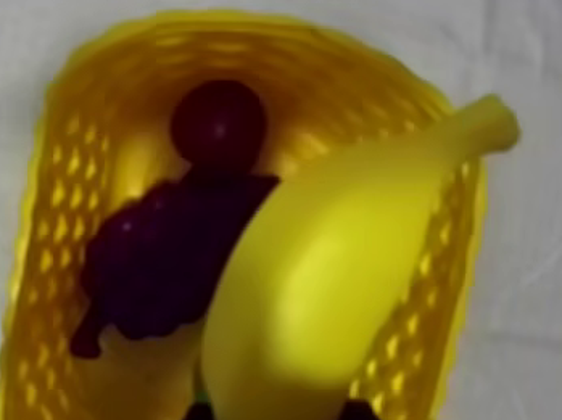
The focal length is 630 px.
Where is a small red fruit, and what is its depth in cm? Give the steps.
Pixel: (216, 121)
Edges: (171, 127), (266, 127)
Apparent span = 266 - 171 = 95 px
True span ≈ 4.4 cm
Distance = focal length * true span / apparent span = 630 * 4.4 / 95 = 29.2 cm
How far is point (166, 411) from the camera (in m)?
0.309
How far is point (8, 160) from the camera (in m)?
0.290
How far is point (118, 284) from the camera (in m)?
0.272
